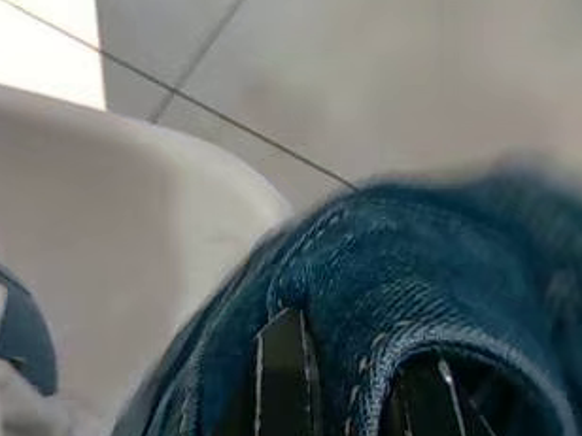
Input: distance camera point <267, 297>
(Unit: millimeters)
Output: The depth is 120 millimeters.
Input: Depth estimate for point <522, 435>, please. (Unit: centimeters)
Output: 10.3 centimeters, roughly.
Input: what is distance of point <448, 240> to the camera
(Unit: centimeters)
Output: It's roughly 12.7 centimeters from the lens.
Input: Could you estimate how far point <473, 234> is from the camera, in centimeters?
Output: It's roughly 13.6 centimeters from the lens.
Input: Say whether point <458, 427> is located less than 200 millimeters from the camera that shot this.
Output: Yes
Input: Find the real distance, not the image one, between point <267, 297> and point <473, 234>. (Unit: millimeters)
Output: 40 millimeters
